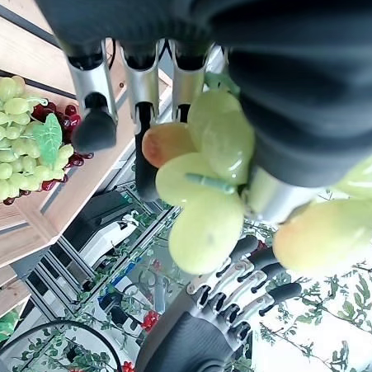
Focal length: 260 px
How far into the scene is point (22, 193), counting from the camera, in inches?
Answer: ~14.9 inches
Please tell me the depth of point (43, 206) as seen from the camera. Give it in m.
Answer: ~0.475 meters
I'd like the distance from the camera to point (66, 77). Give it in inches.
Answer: ~14.5 inches
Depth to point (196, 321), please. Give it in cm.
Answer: ~24.6 centimeters
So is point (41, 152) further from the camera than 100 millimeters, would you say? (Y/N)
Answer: Y
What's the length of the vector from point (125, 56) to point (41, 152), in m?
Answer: ~0.249 meters
